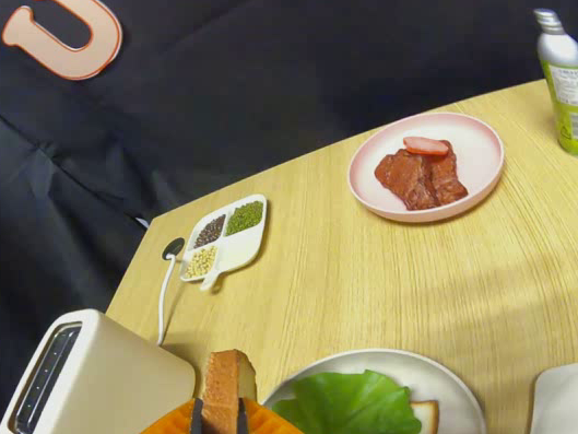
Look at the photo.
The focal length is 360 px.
Calculate the distance from the spot at pixel (236,202) to the pink plate near (473,167). Measure in inches. Leave out the unit.
=> 15.7
From the camera, how far is the toaster near (86,397) in inches? Leave out the unit.
=> 9.2
i need the depth for the spot at pixel (318,106)
Measure in inches. Leave out the unit.
=> 26.4
Say the depth of the leafy greens near (358,420). Measure in inches. Leave out the unit.
=> 9.1
